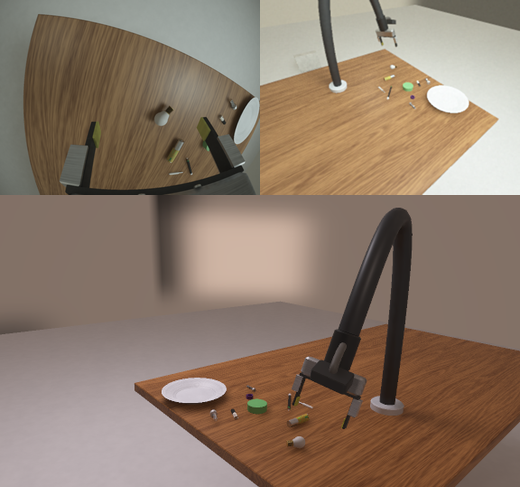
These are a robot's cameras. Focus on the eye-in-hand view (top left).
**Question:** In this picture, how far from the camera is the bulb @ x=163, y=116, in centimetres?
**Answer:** approximately 23 centimetres

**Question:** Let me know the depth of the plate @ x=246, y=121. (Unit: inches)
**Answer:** approximately 14 inches

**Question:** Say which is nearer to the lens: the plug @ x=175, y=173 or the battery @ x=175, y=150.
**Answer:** the battery

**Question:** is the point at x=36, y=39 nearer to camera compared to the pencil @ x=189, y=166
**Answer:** yes

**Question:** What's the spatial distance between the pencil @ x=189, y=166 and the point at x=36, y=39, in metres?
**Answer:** approximately 0.49 metres

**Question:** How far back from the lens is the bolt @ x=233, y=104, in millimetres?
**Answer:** approximately 289 millimetres

